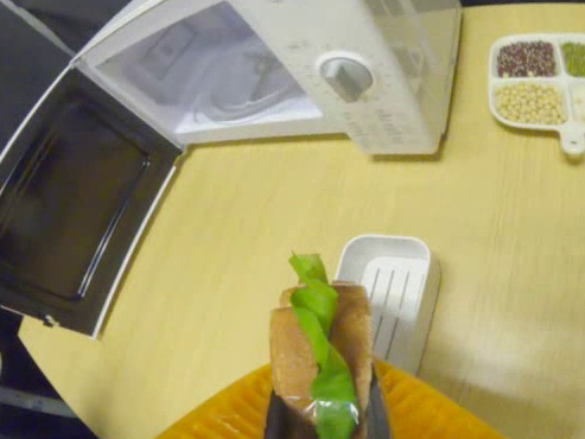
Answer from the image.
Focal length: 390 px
Of the two, pixel [183, 221] and pixel [309, 437], which is closest to the camera?
1: pixel [309, 437] 2: pixel [183, 221]
Answer: 1
Less than 20 cm from the camera: is that where pixel [462, 298] is?
1: No 2: Yes
Answer: 1
Which one is closer up, pixel [417, 260] or pixel [20, 63]?
1: pixel [417, 260] 2: pixel [20, 63]
Answer: 1
